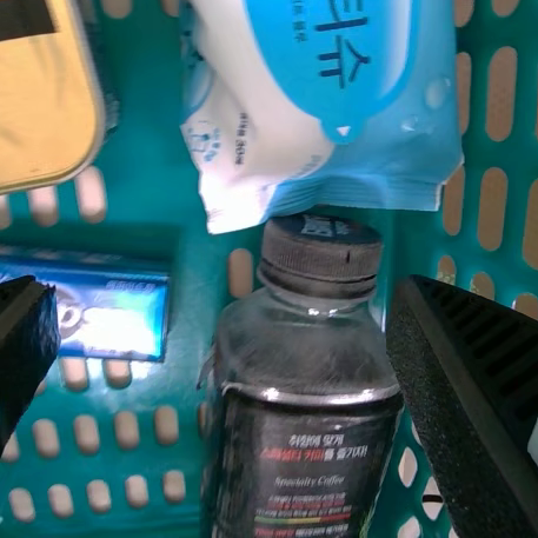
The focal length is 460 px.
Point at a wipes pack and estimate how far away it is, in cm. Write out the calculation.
Pixel: (372, 155)
Endpoints: (184, 105), (454, 87)
Size in pixels = √((454 − 184)² + (105 − 87)²) = 271 px
Physical size ≈ 7.9 cm
Distance from the camera = focal length × physical size / size in pixels = 460 × 7.9 / 271 = 13.4 cm
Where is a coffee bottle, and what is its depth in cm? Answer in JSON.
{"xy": [304, 437], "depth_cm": 14.0}
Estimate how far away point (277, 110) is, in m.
0.124
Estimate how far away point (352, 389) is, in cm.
14.1
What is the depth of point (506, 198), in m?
0.135
